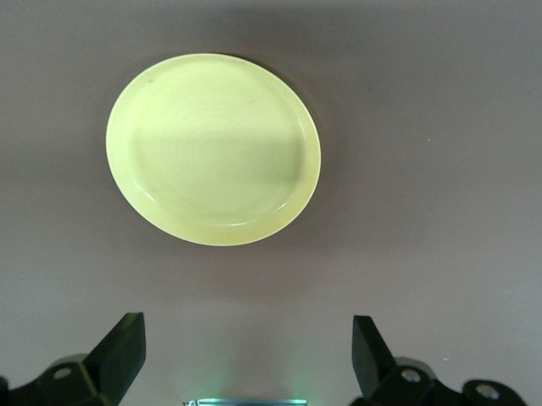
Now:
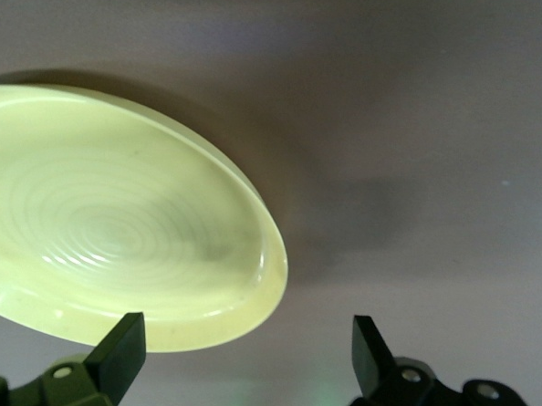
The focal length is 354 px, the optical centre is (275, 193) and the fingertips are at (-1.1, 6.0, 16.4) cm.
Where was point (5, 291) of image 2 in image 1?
[134, 189]
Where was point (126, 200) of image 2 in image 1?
[234, 133]
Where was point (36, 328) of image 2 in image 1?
[144, 217]
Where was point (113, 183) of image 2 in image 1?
[231, 120]
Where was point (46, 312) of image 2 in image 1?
[152, 210]
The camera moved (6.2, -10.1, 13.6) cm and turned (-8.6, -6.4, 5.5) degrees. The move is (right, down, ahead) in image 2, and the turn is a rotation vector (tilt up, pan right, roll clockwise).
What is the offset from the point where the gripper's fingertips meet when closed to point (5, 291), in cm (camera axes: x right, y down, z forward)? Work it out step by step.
In image 1: (134, 189)
Lens distortion: small
Corrected for the turn = (134, 189) rotated by (8.6, 6.4, -5.5) degrees = (175, 148)
Disparity in x = 175 − 5 = 170 px
Pixels from centre = 175 − 275 = -100 px
Depth = (focal length × move right − pixels from centre × move ahead) ÷ disparity = (354 × 6.2 − (-100) × 13.6) ÷ 170 = (2194.8 − (-1360)) ÷ 170 = 3554.8 ÷ 170 = 20.9 cm
Right of the camera ≈ -16.1 cm
Down from the camera ≈ 5.8 cm
Offset = (right, down, depth) − fingertips = (-16.1, 5.8, 20.9) − (-1.1, 6.0, 16.4) = (-15.0, -0.2, 4.5) cm
Between the fingers? no
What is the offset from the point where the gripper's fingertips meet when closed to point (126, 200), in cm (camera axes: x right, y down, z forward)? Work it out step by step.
In image 1: (234, 133)
Lens distortion: small
Corrected for the turn = (234, 133) rotated by (8.6, 6.4, -5.5) degrees = (265, 80)
Disparity in x = 265 − 126 = 139 px
Pixels from centre = 265 − 275 = -10 px
Depth = (focal length × move right − pixels from centre × move ahead) ÷ disparity = (354 × 6.2 − (-10) × 13.6) ÷ 139 = (2194.8 − (-136)) ÷ 139 = 2330.8 ÷ 139 = 16.8 cm
Right of the camera = (x − centre x) × depth ÷ focal length = (126 − 275) × 16.8 ÷ 354 = -7.1 cm
Down from the camera = (y − centre y) × depth ÷ focal length = (200 − 193) × 16.8 ÷ 354 = 0.3 cm
Offset = (right, down, depth) − fingertips = (-7.1, 0.3, 16.8) − (-1.1, 6.0, 16.4) = (-6.0, -5.7, 0.4) cm
Between the fingers? no
